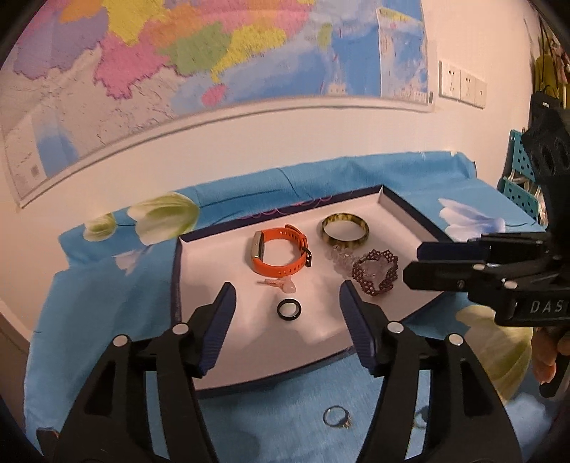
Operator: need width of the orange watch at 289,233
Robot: I'd put it at 62 mm.
